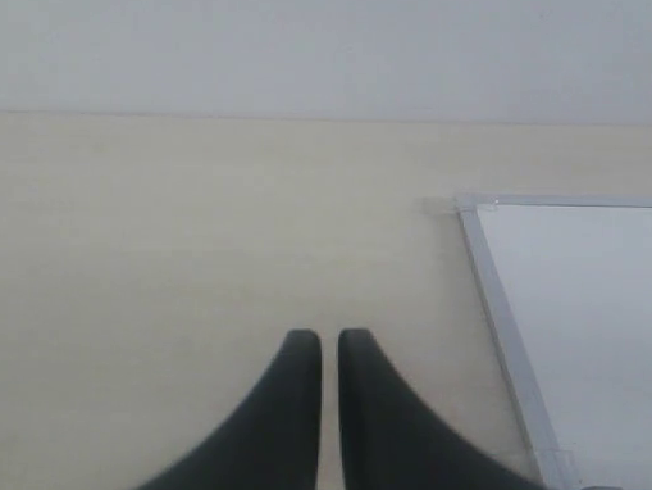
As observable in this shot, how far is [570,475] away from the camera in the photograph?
0.307 metres

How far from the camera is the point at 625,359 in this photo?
14.70 inches

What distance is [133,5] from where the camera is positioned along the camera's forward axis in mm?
618

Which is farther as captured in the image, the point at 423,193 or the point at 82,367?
the point at 423,193

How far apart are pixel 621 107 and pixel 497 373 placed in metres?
0.420

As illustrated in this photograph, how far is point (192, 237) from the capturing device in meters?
0.481

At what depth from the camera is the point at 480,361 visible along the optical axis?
1.238 ft

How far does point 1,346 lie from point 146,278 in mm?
96

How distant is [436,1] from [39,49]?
402mm

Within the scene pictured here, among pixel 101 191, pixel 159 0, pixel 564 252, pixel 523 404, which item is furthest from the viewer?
pixel 159 0

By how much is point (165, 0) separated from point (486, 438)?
0.502 metres

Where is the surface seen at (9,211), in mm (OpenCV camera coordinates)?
(-253, -27, 512)

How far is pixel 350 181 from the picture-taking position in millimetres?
558

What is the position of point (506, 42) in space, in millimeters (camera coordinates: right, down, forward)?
(181, -202, 627)

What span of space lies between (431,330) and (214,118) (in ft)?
1.243

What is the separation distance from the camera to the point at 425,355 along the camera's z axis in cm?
38.1

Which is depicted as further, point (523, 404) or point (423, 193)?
point (423, 193)

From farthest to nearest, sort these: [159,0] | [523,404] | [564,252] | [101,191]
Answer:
[159,0]
[101,191]
[564,252]
[523,404]

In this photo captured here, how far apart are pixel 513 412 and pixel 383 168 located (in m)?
0.288

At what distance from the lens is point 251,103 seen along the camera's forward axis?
669 mm

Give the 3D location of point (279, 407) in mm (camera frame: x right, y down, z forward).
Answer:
(-6, 22, 88)

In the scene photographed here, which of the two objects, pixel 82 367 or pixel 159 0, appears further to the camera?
pixel 159 0

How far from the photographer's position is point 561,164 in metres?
0.593
